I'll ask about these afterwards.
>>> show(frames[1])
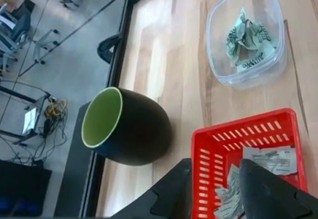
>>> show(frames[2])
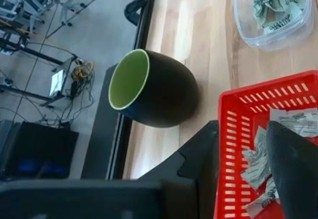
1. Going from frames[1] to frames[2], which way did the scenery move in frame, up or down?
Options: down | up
up
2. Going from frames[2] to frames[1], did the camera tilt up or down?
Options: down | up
up
